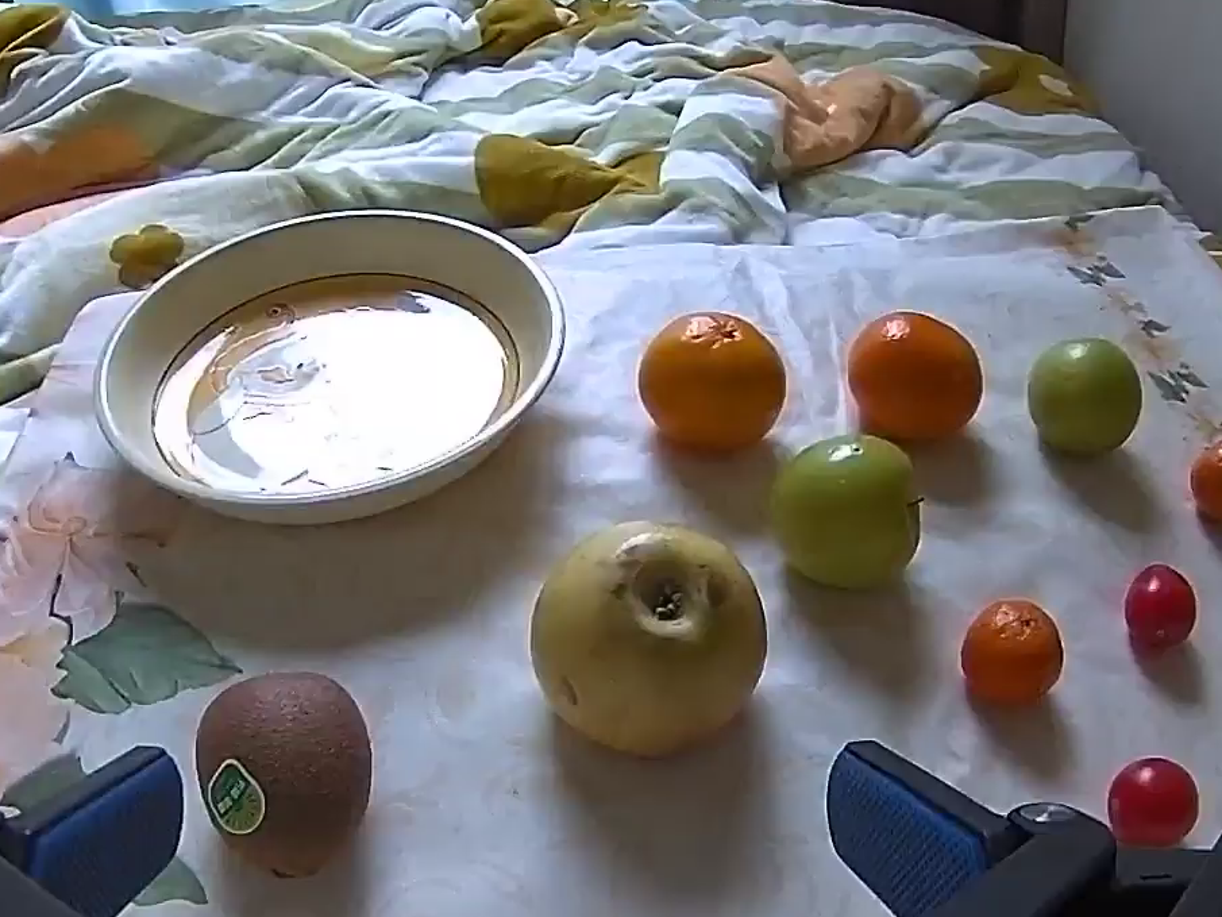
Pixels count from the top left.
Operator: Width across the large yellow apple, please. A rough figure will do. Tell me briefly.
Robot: Maybe 3 inches.
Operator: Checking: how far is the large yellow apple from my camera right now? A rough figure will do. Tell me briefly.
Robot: Depth: 11 inches.
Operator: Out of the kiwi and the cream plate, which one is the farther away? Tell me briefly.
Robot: The cream plate.
